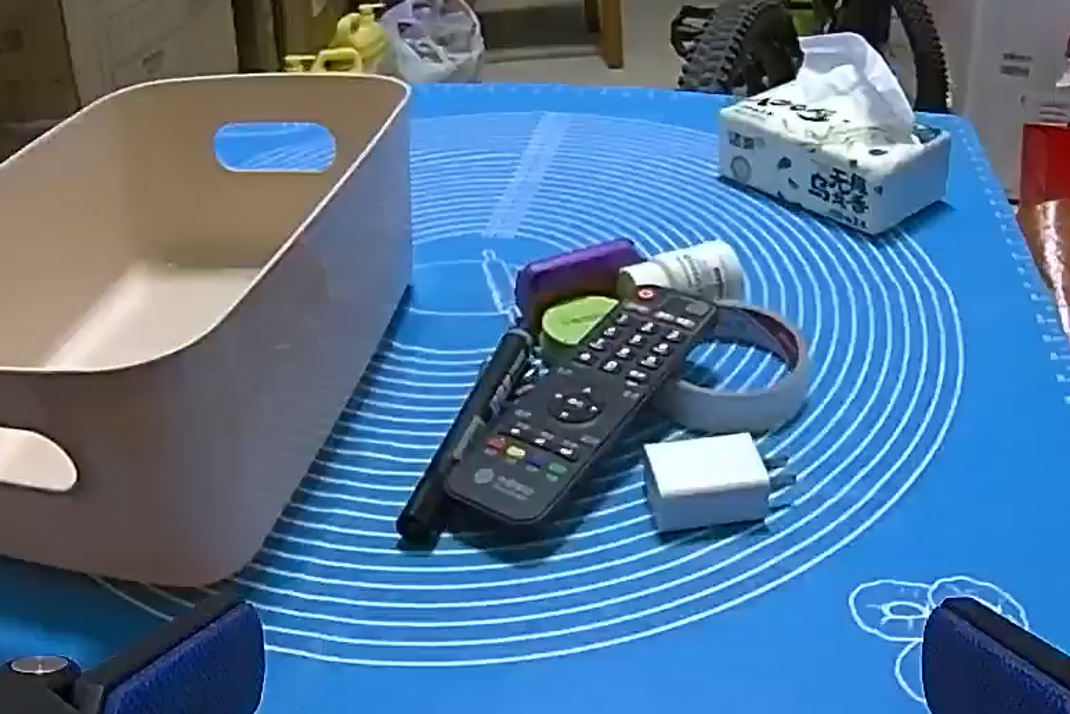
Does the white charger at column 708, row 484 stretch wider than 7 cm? No
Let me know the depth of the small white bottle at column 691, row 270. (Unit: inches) 21.3 in
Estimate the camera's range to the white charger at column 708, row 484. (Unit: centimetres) 41.7 cm
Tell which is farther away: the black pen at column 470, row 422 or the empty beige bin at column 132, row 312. The empty beige bin
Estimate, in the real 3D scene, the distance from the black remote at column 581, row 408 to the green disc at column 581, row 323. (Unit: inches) 3.4 in
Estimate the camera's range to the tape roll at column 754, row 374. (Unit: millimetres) 519 mm
